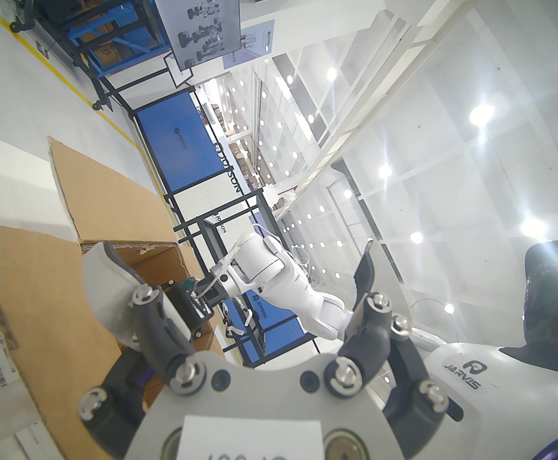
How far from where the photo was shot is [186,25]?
1.880m

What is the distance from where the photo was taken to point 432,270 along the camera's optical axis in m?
4.666

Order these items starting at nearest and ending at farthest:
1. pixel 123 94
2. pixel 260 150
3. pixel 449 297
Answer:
pixel 123 94, pixel 449 297, pixel 260 150

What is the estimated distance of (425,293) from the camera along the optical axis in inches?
197.81

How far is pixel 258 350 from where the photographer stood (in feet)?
3.316

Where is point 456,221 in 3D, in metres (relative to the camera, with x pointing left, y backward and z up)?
(-3.739, -3.928, 0.238)

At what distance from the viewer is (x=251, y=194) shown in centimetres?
105.6

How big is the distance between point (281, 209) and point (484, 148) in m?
4.767

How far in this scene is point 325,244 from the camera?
6.846 metres

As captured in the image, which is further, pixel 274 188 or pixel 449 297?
pixel 274 188

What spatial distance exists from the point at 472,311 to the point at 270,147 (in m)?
6.428

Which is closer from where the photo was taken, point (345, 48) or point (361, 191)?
point (345, 48)

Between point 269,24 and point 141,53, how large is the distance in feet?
5.726

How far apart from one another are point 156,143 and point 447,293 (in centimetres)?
662.1

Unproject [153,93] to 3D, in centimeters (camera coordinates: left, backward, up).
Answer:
(176.3, -311.9, 218.4)

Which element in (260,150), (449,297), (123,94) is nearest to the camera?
(123,94)

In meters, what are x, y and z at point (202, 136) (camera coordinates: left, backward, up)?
(1.020, -3.299, 1.558)

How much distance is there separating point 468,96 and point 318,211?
4335 mm

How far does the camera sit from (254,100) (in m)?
5.291

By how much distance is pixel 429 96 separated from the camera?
3514 mm

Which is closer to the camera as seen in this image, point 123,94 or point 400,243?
point 123,94

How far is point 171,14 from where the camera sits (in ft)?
5.668

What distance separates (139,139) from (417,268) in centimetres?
638.7
